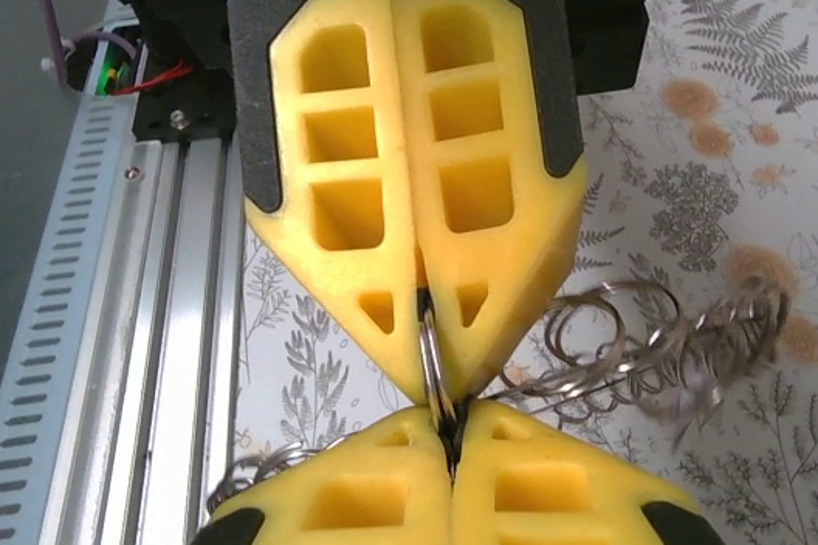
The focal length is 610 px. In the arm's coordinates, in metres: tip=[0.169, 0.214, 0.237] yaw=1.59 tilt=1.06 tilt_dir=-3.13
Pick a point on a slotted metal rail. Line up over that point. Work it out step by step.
Slotted metal rail: at (115, 301)
Where the gripper would land: (450, 435)
Offset right in the picture: about -0.195 m
Offset up in the picture: about 0.141 m
Picture right, in the arm's axes = (cos(yaw), sin(yaw)) = (cos(1.59), sin(1.59)) = (-0.019, 1.000)
Picture up, in the arm's axes = (-sin(yaw), cos(yaw)) = (-1.000, -0.019)
Move = offset right * picture right + offset up * picture up = -0.195 * (-0.019, 1.000) + 0.141 * (-1.000, -0.019) = (-0.137, -0.198) m
New position = tip + move = (0.169, 0.214) + (-0.137, -0.198) = (0.032, 0.016) m
Distance to move = sqrt((-0.137)^2 + (-0.198)^2) = 0.241 m
Lined up to begin with (within 0.02 m)? 0.241 >= 0.02, so no
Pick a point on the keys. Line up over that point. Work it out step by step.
Keys: at (663, 353)
Where the gripper would land: (450, 435)
Offset right in the picture: about 0.123 m
Offset up in the picture: about 0.100 m
Picture right, in the arm's axes = (cos(yaw), sin(yaw)) = (cos(1.59), sin(1.59)) = (-0.019, 1.000)
Picture up, in the arm's axes = (-sin(yaw), cos(yaw)) = (-1.000, -0.019)
Move = offset right * picture right + offset up * picture up = 0.123 * (-0.019, 1.000) + 0.100 * (-1.000, -0.019) = (-0.102, 0.121) m
New position = tip + move = (0.169, 0.214) + (-0.102, 0.121) = (0.067, 0.335) m
Distance to move = sqrt((-0.102)^2 + 0.121^2) = 0.158 m
Lined up to begin with (within 0.02 m)? 0.158 >= 0.02, so no
